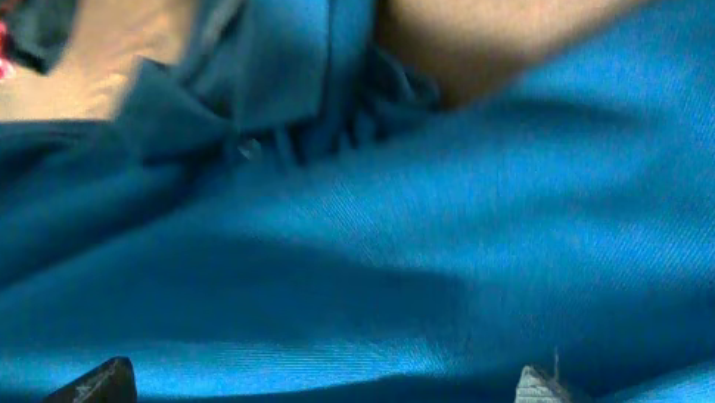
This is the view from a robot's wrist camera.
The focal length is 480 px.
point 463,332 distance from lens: 17 cm.
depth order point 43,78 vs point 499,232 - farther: Point 43,78.
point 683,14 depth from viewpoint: 15 cm.
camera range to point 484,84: 20 cm.
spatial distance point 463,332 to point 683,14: 12 cm.
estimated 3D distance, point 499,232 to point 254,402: 11 cm.
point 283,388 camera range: 17 cm.
